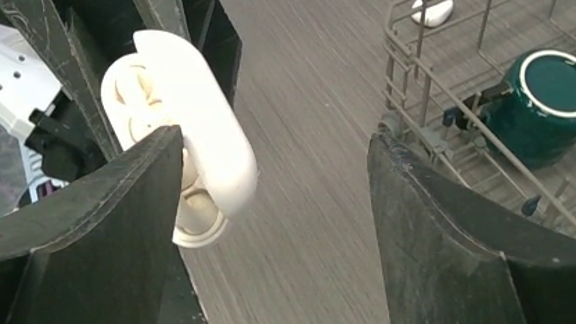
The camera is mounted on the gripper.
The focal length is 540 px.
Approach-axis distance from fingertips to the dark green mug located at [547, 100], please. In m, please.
0.202 metres
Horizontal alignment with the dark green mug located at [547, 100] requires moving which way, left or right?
right
